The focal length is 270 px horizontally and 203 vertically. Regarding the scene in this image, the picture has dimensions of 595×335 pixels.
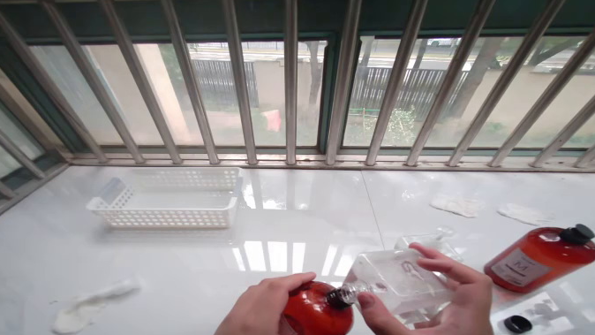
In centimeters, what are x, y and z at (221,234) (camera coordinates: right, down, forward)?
(-13.9, 16.2, 47.3)

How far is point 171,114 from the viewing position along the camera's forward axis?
215.8 centimetres

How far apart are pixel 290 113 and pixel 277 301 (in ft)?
1.676

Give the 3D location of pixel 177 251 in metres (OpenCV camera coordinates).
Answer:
(-0.207, 0.189, 0.433)

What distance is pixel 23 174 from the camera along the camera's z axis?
65.4 centimetres

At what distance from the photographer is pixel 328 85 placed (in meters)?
0.647

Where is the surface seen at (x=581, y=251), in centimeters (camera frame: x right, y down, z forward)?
(34.6, 13.6, 32.7)

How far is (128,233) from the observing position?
484 millimetres

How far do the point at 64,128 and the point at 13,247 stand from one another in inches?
16.16

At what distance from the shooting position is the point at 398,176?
2.328ft

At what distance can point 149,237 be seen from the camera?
0.474 meters

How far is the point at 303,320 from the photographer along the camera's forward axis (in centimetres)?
21.7

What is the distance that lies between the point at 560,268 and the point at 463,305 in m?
0.247

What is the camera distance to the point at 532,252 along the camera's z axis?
345 mm

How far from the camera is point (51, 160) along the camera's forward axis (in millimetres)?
709

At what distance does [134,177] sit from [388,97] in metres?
0.567
